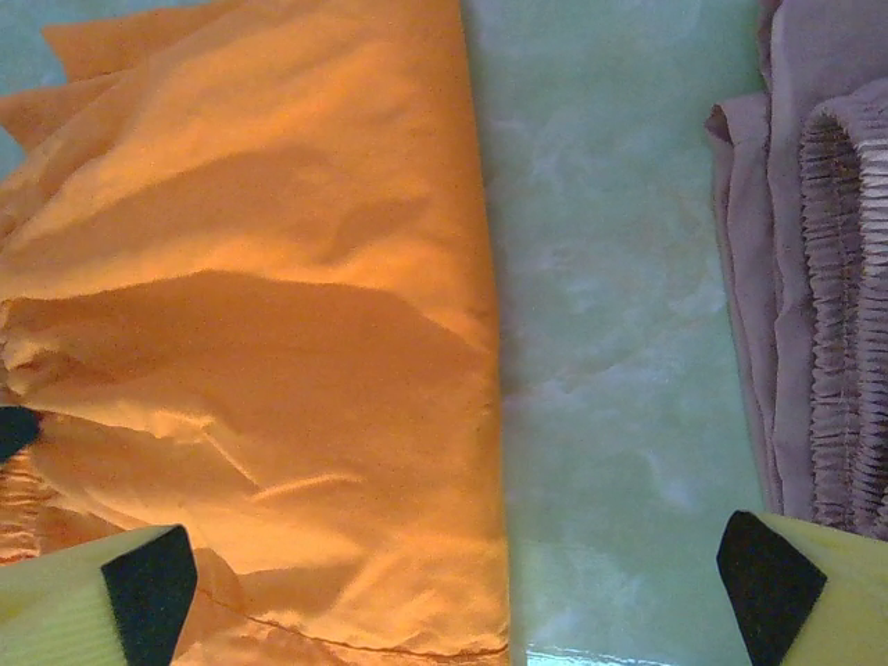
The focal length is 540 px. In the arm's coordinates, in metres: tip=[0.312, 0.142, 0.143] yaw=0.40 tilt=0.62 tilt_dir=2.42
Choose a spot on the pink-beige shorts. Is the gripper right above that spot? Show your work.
Pink-beige shorts: at (819, 278)
Going straight down, the gripper lands at: (554, 459)
Offset right in the image ≈ 0.092 m
Offset up in the image ≈ 0.062 m
Image right, in the arm's axes = (cos(yaw), sin(yaw)) = (cos(0.40), sin(0.40)) = (0.921, 0.389)
Image up, in the arm's axes = (-sin(yaw), cos(yaw)) = (-0.389, 0.921)
Move = offset right * image right + offset up * image up = 0.092 * (0.921, 0.389) + 0.062 * (-0.389, 0.921) = (0.061, 0.093) m
Goal = tip + move = (0.312, 0.142) + (0.061, 0.093) = (0.373, 0.235) m
Distance to move = sqrt(0.061^2 + 0.093^2) = 0.111 m
Lined up (within 0.02 m)? 0.111 >= 0.02, so no
